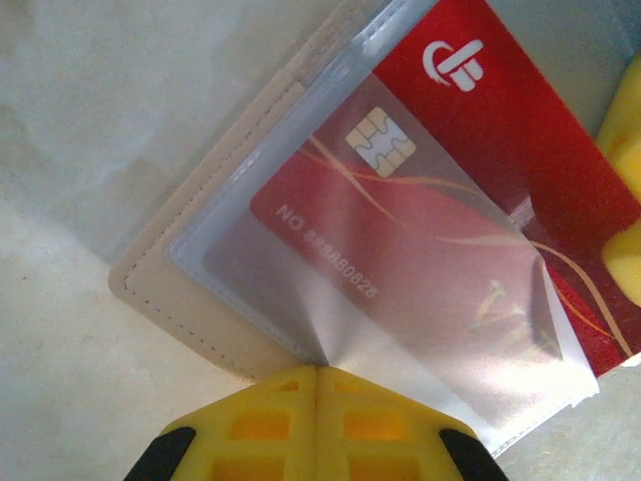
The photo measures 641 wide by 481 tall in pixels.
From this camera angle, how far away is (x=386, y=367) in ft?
0.292

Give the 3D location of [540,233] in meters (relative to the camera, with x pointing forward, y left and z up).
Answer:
(0.077, -0.045, 0.002)

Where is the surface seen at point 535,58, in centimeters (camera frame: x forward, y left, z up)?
(8.4, -4.8, 4.0)

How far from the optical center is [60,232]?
83mm

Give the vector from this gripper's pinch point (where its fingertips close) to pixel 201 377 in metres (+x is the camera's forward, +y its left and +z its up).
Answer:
(0.002, 0.028, 0.002)

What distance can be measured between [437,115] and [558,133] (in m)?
0.022

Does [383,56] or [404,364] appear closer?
[383,56]

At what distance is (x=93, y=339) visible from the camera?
8.9cm

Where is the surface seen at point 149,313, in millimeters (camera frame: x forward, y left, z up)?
(90, 37, -16)

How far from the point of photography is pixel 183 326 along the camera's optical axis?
0.091 m

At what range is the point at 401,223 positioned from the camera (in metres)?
0.077

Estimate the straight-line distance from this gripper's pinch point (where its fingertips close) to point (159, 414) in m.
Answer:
0.040

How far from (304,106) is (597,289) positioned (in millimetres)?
71

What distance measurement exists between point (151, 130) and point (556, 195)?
0.265ft

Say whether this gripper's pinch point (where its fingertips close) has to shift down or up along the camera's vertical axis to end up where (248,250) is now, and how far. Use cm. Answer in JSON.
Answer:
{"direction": "up", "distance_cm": 3.3}

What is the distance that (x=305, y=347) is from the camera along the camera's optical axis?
8.8 centimetres

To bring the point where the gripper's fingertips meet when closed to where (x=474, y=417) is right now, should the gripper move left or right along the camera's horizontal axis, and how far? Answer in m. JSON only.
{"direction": "right", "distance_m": 0.037}

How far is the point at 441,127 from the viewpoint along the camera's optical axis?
70 millimetres

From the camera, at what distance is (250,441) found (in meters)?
0.061

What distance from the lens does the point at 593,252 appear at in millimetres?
78

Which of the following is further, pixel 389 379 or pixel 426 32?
pixel 389 379

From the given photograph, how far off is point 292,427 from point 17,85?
0.082 metres

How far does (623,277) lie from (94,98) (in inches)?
4.32

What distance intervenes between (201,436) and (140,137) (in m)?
0.058

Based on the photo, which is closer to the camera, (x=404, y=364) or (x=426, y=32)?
(x=426, y=32)
